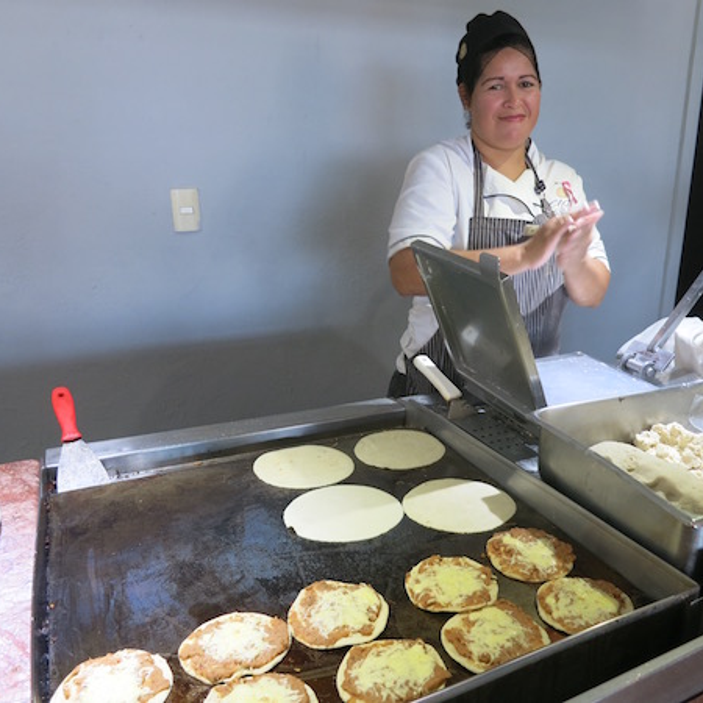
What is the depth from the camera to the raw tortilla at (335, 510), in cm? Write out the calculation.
Opposite edges: (283, 513), (403, 513)
True size parallel to the image plane ≈ 22.9 cm
Apparent size = 403 − 283 = 120 px
Focal length ≈ 660 px
Depth = focal length × true size ÷ apparent size = 660 × 22.9 ÷ 120 = 125.9 cm
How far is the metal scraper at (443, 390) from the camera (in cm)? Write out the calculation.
Opposite edges: (418, 354), (464, 417)
True size parallel to the image plane ≈ 18.2 cm
Apparent size = √((464 − 418)² + (417 − 354)²) = 78 px
Depth = focal length × true size ÷ apparent size = 660 × 18.2 ÷ 78 = 154.0 cm
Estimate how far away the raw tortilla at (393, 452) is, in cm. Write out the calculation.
Opposite edges: (353, 450), (445, 450)
True size parallel to the image plane ≈ 20.8 cm
Apparent size = 445 − 353 = 92 px
Depth = focal length × true size ÷ apparent size = 660 × 20.8 ÷ 92 = 149.2 cm
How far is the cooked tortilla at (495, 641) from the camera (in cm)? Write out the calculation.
Opposite edges: (445, 652), (533, 618)
True size parallel to the image plane ≈ 14.2 cm
Apparent size = √((533 − 445)² + (652 − 618)²) = 94 px
Depth = focal length × true size ÷ apparent size = 660 × 14.2 ÷ 94 = 99.7 cm
